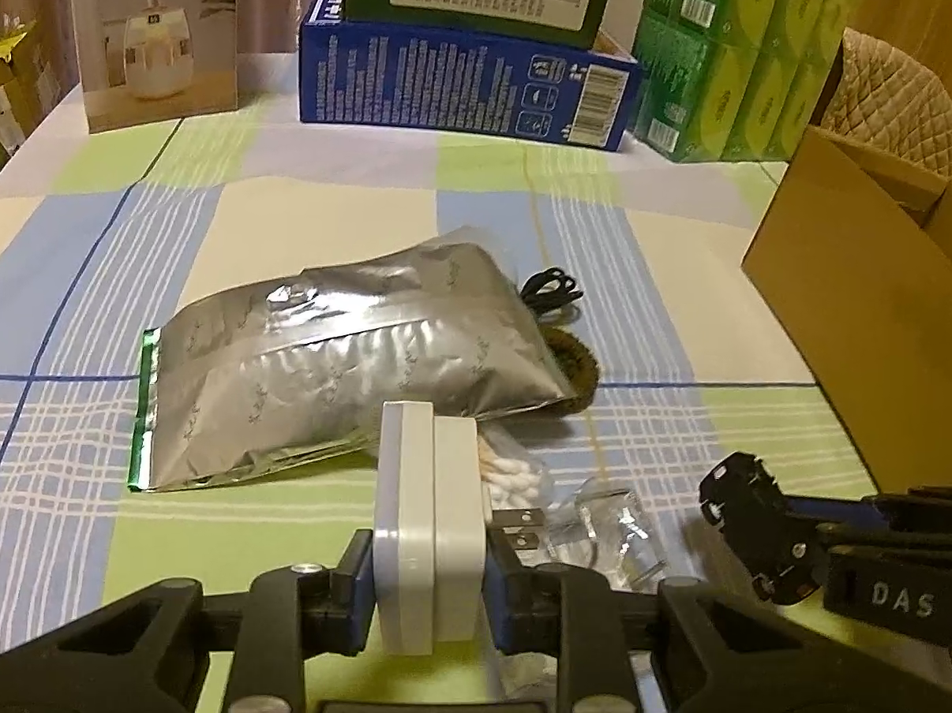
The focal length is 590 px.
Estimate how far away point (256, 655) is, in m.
0.072
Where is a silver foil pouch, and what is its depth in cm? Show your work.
Position in the image: (271, 375)
Edge pixels: (308, 269), (353, 450)
Size in pixels = sqrt((353 - 308)^2 + (450 - 269)^2) = 187 px
True size: about 7.9 cm
Distance = focal length * true size / size in pixels = 590 * 7.9 / 187 = 24.9 cm
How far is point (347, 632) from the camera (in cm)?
9.9
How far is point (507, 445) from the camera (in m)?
0.235
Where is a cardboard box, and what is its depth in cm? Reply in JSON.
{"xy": [932, 336], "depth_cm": 23.1}
